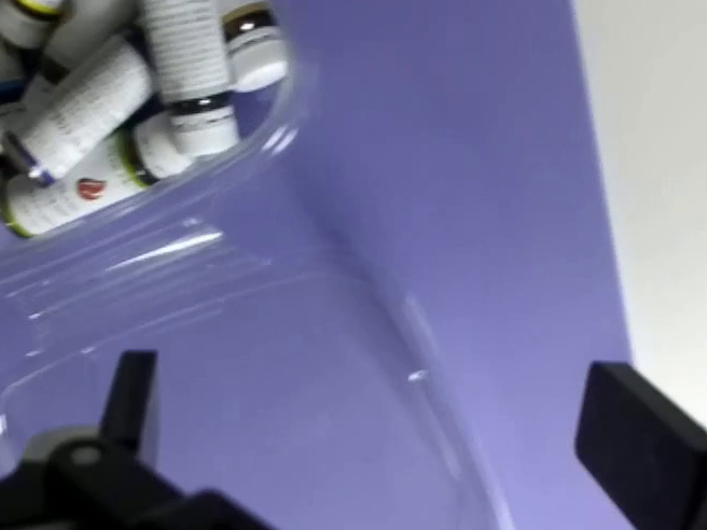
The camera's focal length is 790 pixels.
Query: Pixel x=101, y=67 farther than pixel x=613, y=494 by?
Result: Approximately 11.2 cm.
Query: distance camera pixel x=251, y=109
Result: Approximately 28.8 cm.
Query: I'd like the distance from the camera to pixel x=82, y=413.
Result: Approximately 31.8 cm.
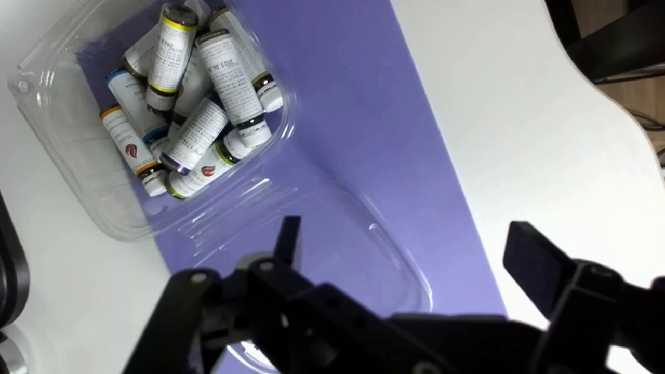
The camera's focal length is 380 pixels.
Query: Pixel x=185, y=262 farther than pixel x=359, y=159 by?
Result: Approximately 5.3 cm.
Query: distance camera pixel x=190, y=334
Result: Approximately 8.6 cm.
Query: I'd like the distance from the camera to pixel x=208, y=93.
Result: Approximately 28.5 cm.
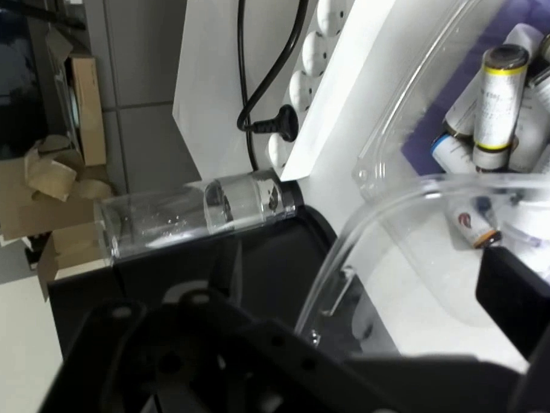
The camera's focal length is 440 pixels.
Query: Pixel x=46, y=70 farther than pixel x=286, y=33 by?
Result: Approximately 127.1 cm.
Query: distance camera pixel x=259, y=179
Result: Approximately 55.4 cm.
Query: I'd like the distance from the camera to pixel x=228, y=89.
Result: Approximately 69.2 cm.
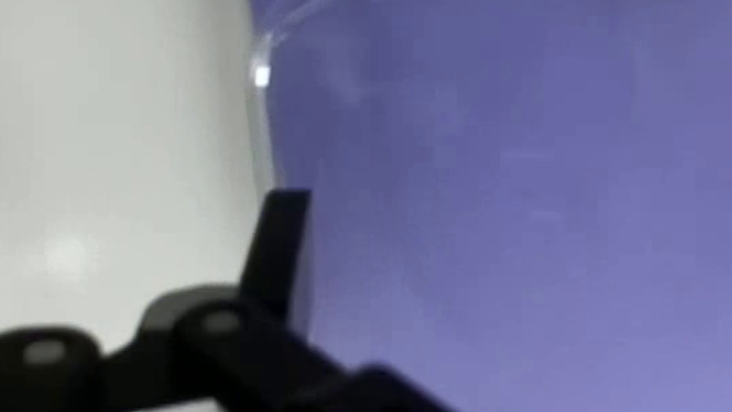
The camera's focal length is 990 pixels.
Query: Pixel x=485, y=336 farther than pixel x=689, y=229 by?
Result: Approximately 4.1 cm.
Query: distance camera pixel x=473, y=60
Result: Approximately 25.0 cm.
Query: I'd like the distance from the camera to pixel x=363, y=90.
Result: Approximately 27.5 cm.
